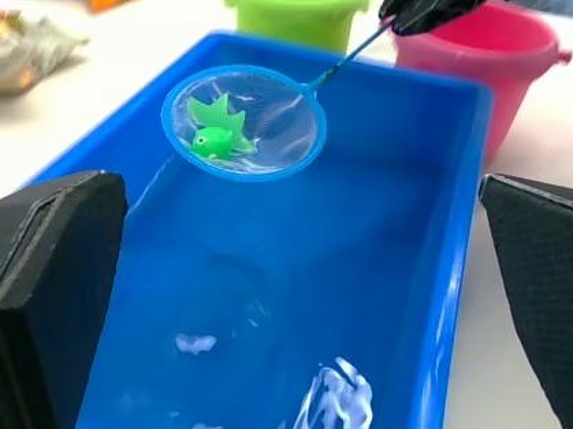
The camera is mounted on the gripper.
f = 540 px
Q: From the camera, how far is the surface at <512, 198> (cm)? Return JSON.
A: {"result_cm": 8.9}
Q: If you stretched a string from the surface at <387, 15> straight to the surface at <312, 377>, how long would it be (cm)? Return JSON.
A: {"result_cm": 20.7}
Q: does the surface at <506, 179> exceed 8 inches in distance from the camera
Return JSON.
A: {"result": false}
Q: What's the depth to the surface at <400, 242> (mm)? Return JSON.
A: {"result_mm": 299}
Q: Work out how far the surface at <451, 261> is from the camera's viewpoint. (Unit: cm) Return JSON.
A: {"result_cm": 20.7}
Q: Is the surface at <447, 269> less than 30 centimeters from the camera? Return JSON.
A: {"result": true}
